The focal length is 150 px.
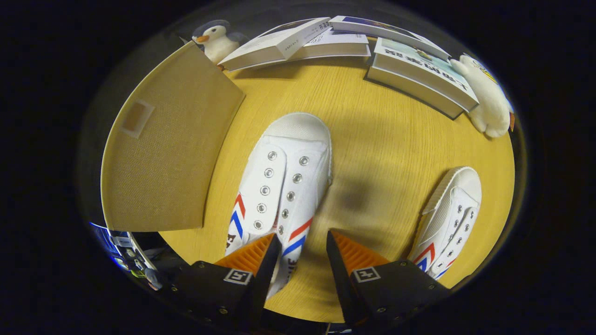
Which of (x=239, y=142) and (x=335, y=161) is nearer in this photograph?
(x=335, y=161)

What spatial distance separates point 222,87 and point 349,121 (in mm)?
198

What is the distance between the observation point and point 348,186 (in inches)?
6.67

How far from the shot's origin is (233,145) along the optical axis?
0.21 metres

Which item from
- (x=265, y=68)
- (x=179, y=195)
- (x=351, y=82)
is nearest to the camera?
(x=179, y=195)

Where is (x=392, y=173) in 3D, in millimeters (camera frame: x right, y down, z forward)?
(106, 0, 161)

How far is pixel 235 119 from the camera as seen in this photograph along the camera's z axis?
0.23 m

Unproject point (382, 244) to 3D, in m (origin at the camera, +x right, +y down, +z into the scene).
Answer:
(0.094, 0.096, 0.146)

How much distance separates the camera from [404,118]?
0.17 meters

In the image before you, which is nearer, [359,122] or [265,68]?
[359,122]

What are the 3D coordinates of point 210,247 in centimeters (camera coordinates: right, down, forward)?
(-15.6, 14.3, 19.3)

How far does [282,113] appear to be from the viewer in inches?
8.19

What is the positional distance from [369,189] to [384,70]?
18.8 cm

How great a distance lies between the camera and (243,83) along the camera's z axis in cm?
24.5

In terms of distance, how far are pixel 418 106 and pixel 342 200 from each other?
0.21 m

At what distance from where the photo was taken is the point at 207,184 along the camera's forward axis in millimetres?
209

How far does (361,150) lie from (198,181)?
0.754 ft

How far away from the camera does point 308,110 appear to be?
201 millimetres

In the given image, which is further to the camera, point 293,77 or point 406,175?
point 293,77

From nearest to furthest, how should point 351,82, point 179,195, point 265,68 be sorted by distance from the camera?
point 179,195, point 351,82, point 265,68

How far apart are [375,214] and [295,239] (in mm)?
96

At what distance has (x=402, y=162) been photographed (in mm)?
161

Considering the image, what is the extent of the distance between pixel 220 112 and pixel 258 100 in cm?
7.0
